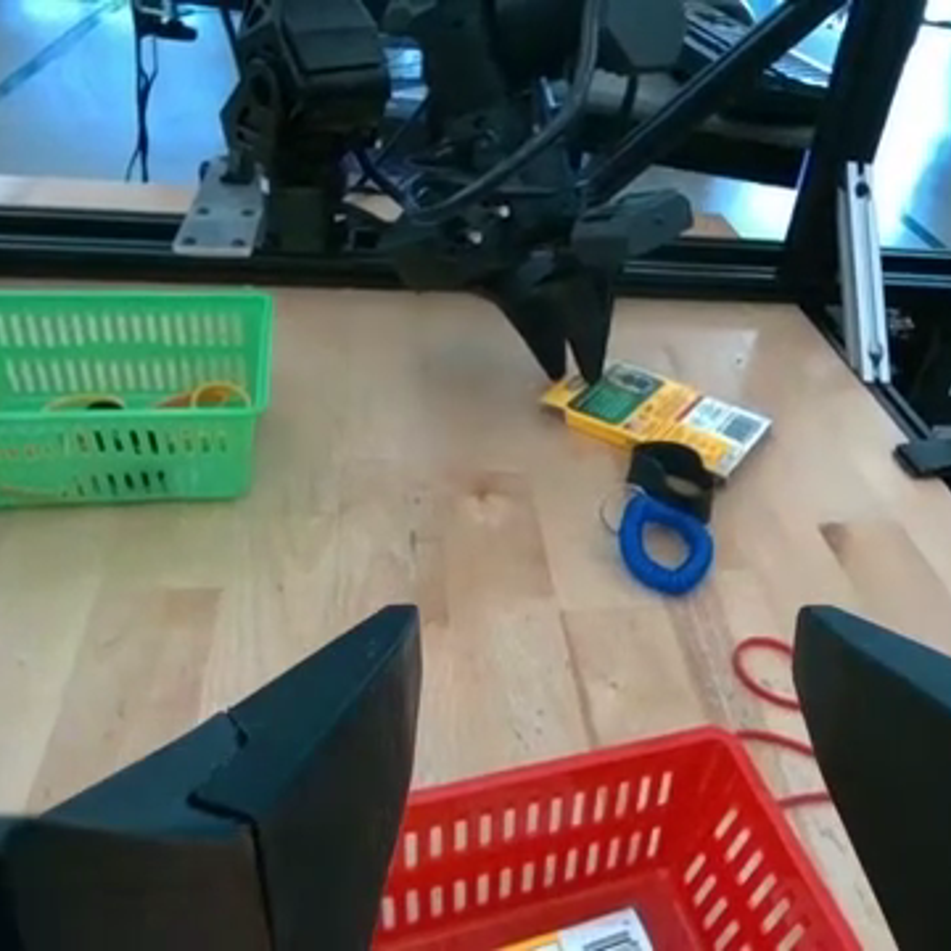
> Stitching this image onto the right end of a panorama, would the red basket seen at (640, 828) sit nearer the stitch line than the far edge?
No
> To keep a napkin apart from the red basket seen at (640, 828), which side of the photo, left or right, should it be placed on?
Left
> If the two vertical halves of the frame changed places, would the green basket seen at (17, 352) be found to the right of the centre line?
Yes
> To drag the green basket seen at (17, 352) toward the middle of the image, which side of it do you hold, left or right?
Right
